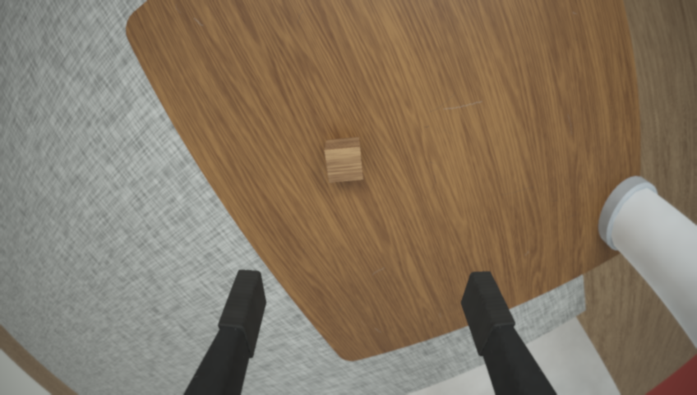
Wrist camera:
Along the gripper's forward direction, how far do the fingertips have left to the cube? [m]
0.124m

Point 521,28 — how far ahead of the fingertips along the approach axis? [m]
0.151m

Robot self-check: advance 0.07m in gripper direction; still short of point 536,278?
yep

